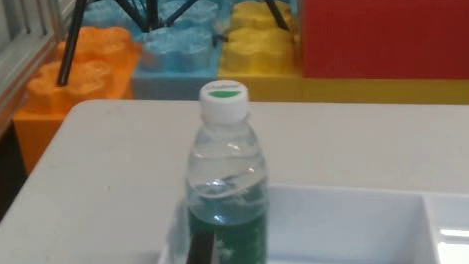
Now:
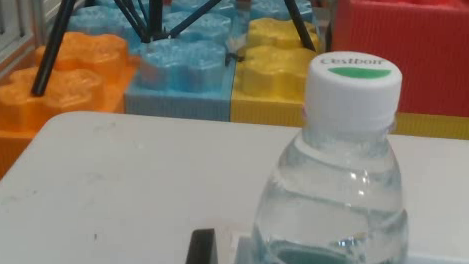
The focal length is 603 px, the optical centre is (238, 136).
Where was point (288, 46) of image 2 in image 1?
[265, 27]
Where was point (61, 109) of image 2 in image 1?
[81, 96]
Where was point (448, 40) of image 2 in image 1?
[389, 18]
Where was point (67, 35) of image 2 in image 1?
[82, 30]
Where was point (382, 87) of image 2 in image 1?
[237, 102]
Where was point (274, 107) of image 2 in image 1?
[252, 81]
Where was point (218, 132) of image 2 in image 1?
[196, 110]
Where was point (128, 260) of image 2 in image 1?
[132, 202]
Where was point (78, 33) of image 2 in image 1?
[90, 28]
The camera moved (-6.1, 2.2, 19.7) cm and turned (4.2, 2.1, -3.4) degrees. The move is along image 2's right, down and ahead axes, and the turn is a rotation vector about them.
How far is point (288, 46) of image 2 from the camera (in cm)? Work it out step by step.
Match in image 1: (265, 27)
Lens distortion: small
With the camera's turn undone = (265, 27) rotated by (-4.2, -2.1, 3.4) degrees = (248, 73)
Parallax in x = 248 - 288 = -40 px
Pixels from centre = 248 - 238 = 10 px
Depth = (focal length × move right - pixels from centre × move ahead) / parallax = (603 × (-6.1) - 10 × 19.7) / (-40) = (-3678.3 - 197) / (-40) = -3875.3 / (-40) = 96.9 cm
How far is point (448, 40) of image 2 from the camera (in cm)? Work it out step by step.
Match in image 1: (389, 18)
Lens distortion: small
With the camera's turn undone = (389, 18) rotated by (-4.2, -2.1, 3.4) degrees = (369, 72)
Parallax in x = 369 - 448 = -79 px
Pixels from centre = 369 - 238 = 131 px
Depth = (focal length × move right - pixels from centre × move ahead) / parallax = (603 × (-6.1) - 131 × 19.7) / (-79) = (-3678.3 - 2580.7) / (-79) = -6259 / (-79) = 79.2 cm
